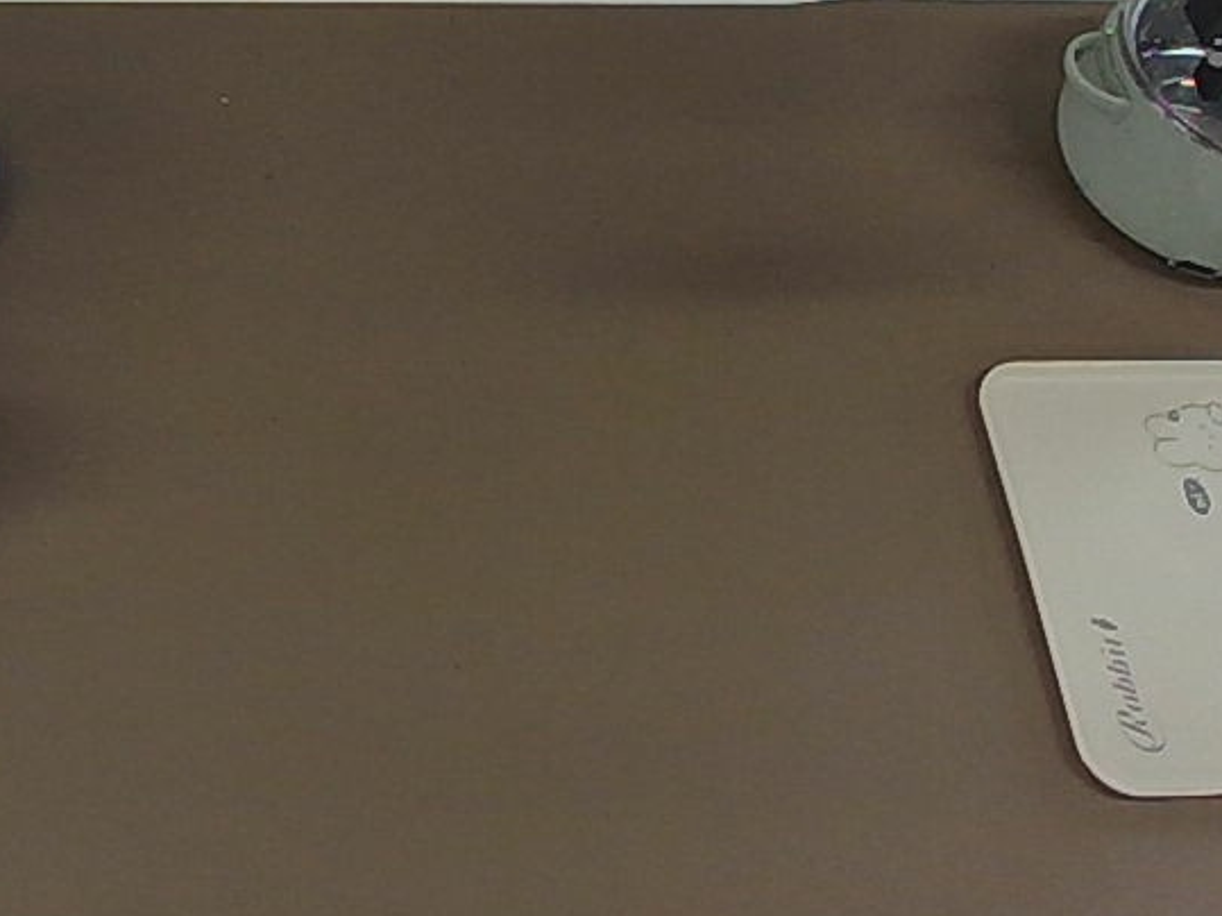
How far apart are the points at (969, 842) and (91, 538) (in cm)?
58.9
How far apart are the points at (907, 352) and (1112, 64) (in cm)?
26.7
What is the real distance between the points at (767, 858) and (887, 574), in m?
0.210
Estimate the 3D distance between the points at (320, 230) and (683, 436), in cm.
32.5
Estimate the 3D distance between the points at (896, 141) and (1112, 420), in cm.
28.6
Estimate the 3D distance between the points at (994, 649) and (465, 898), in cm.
37.7
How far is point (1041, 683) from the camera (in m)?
0.892
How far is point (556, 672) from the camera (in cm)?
89.7
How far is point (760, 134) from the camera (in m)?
1.168
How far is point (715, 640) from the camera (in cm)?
91.0
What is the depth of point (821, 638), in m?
0.914
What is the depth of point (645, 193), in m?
1.126
